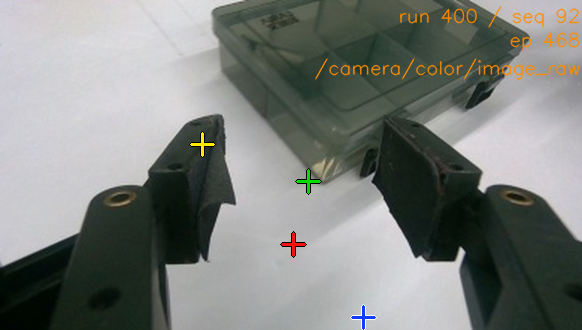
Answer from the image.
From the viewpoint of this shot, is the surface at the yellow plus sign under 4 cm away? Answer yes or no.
No.
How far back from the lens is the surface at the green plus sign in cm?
20.2 cm.
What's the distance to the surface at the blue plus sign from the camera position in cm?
16.1 cm.
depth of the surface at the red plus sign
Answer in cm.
17.8 cm.
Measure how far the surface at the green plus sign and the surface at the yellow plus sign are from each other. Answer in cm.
11.8 cm.
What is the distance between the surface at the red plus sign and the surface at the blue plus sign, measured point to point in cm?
5.0 cm.
